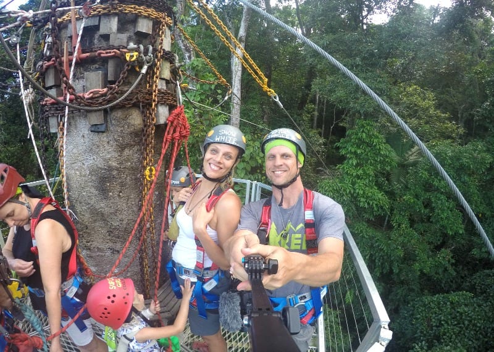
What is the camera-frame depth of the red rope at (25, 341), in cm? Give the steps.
Edges: (7, 342), (43, 342)
Real span parallel to the image plane: about 21.3 cm
Apparent span = 43 - 7 = 36 px
Focal length: about 320 px
Distance = focal length * real span / apparent span = 320 * 21.3 / 36 = 189.3 cm
